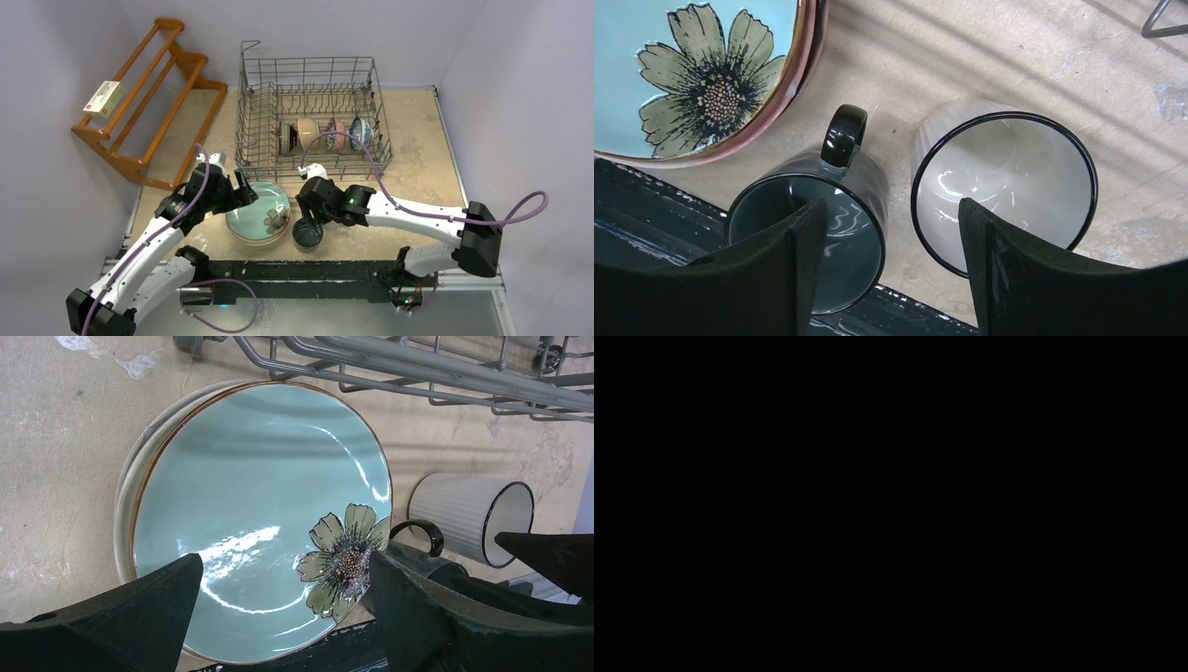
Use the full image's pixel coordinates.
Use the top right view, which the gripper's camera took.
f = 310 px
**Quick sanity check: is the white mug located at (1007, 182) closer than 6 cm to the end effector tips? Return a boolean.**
False

